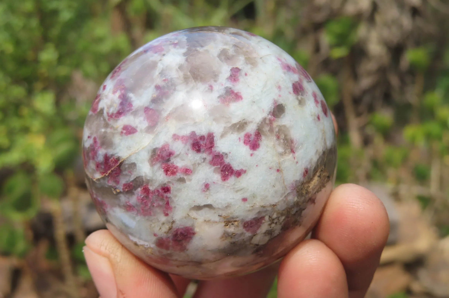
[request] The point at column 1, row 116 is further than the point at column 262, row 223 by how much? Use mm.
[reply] around 49 mm
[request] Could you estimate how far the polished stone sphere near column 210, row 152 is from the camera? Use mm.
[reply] around 119 mm
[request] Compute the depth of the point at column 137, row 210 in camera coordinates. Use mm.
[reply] around 123 mm
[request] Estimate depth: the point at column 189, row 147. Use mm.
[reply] around 119 mm
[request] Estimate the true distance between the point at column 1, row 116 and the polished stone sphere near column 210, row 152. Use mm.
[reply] around 88 mm
